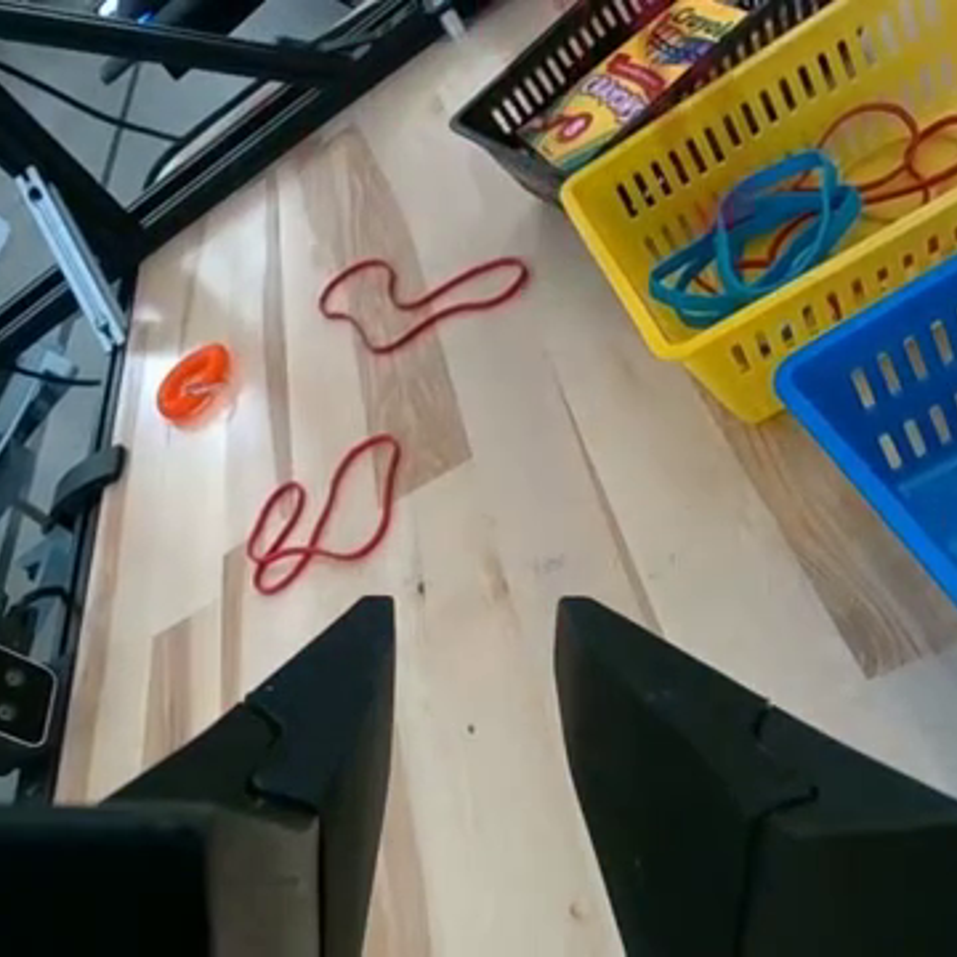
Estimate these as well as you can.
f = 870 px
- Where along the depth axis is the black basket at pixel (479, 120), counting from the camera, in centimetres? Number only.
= 41.2
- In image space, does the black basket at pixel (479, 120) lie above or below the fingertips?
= above
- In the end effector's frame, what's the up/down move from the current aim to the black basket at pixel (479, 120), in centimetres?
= up 7.3
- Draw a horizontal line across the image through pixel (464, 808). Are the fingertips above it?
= yes
